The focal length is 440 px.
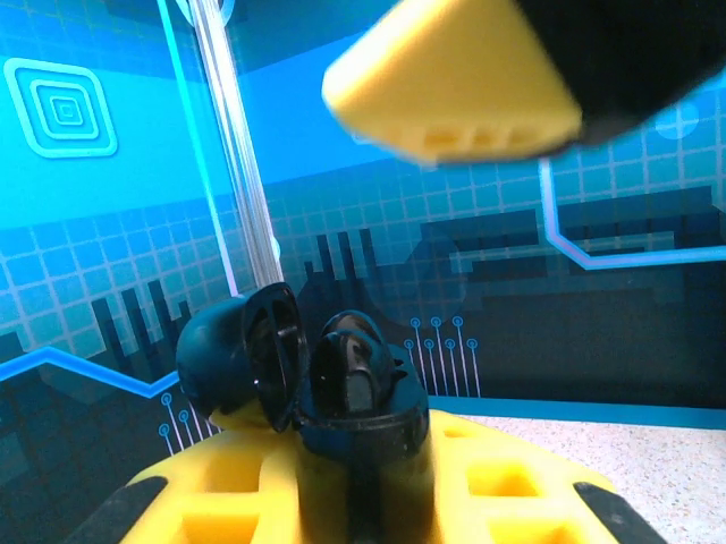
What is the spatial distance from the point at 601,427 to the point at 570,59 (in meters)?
0.606

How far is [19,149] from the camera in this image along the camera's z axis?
0.504m

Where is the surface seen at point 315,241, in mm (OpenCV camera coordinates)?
(-84, -53, 794)

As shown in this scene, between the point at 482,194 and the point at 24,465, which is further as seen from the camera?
the point at 482,194

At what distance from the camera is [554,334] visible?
0.658 metres

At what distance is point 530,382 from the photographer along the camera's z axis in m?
0.692

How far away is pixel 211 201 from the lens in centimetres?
75.3

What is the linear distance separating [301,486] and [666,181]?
64.0cm

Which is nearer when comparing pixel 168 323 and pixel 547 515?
pixel 547 515

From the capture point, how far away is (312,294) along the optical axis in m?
0.828

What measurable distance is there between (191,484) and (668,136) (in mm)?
649

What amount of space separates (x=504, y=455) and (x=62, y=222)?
2.026 feet

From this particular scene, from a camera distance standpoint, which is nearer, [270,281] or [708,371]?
[708,371]

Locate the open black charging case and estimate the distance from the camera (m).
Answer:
(363,419), 0.057 m

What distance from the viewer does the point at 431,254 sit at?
2.325 feet

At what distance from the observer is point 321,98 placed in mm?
714

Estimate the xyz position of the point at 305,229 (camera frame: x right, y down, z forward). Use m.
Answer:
(-0.103, -0.075, 0.796)

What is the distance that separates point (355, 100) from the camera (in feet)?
0.340
